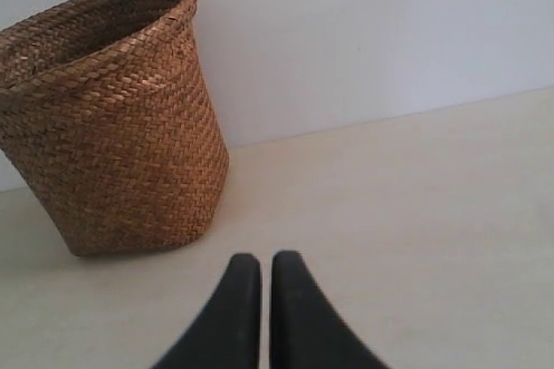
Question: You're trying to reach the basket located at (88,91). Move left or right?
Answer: left

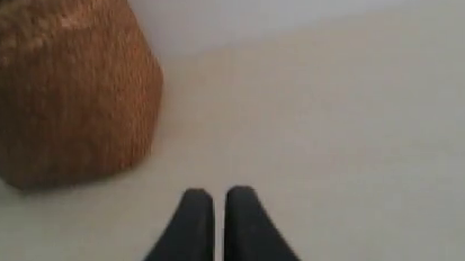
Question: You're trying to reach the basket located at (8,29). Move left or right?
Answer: left

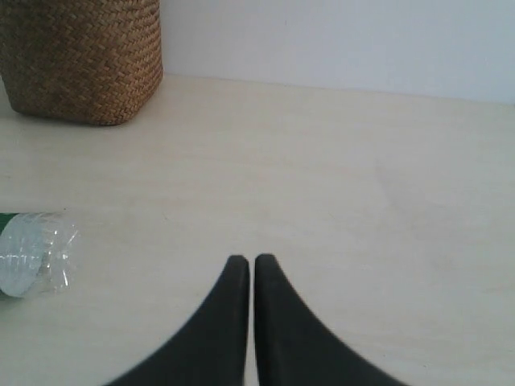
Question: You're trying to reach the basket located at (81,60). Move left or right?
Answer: left

